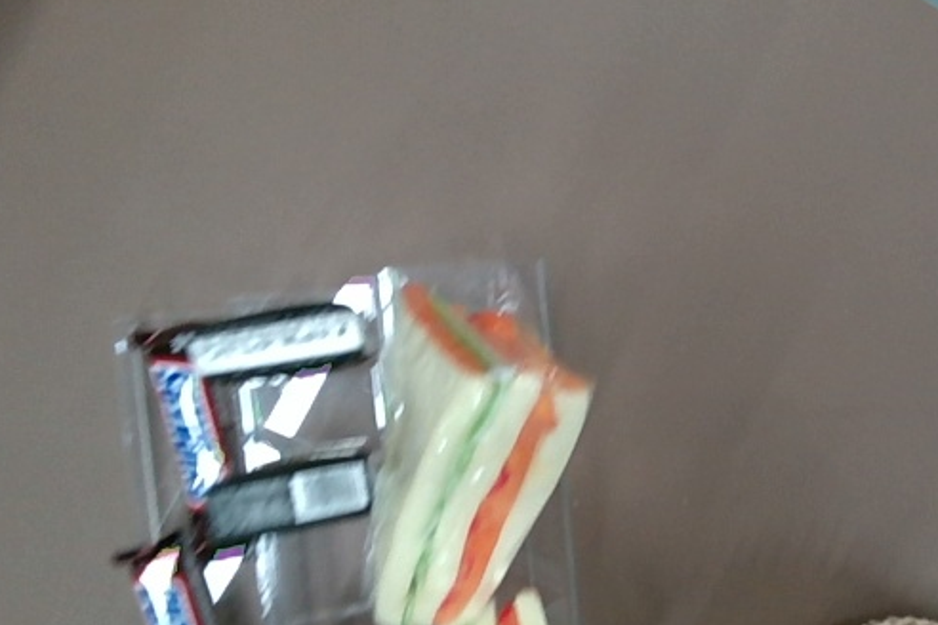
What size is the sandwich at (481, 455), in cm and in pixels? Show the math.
True span ≈ 13.0 cm
Endpoints: (471, 616), (491, 311)
Span in pixels = √((491 - 471)² + (616 - 311)²) = 306 px
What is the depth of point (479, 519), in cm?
26.9
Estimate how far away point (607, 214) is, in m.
0.488
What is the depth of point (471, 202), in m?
0.479
